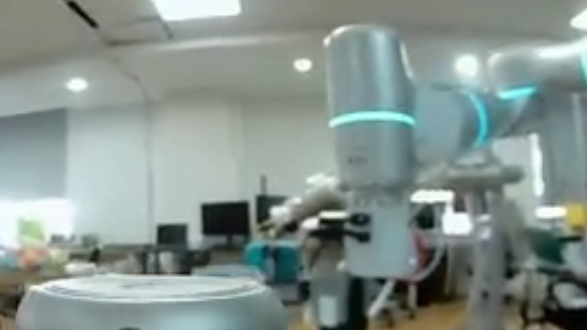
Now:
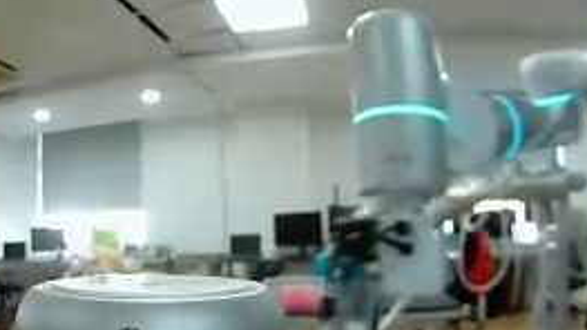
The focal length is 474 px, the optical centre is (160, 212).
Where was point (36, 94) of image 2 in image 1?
out of view
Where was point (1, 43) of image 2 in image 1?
out of view
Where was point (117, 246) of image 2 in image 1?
[43, 236]
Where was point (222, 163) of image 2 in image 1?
[148, 153]
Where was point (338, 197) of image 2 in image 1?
[266, 187]
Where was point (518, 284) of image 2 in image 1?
[451, 273]
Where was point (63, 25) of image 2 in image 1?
out of view
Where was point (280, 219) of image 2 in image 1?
[207, 209]
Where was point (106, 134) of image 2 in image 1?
[31, 122]
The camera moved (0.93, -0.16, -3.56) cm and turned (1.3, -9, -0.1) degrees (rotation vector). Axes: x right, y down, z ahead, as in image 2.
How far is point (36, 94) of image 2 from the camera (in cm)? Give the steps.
In image 1: out of view, so can't triangulate
Depth ≈ 467.8 cm
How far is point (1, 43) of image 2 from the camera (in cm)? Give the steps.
In image 1: out of view, so can't triangulate
Depth ≈ 353.2 cm
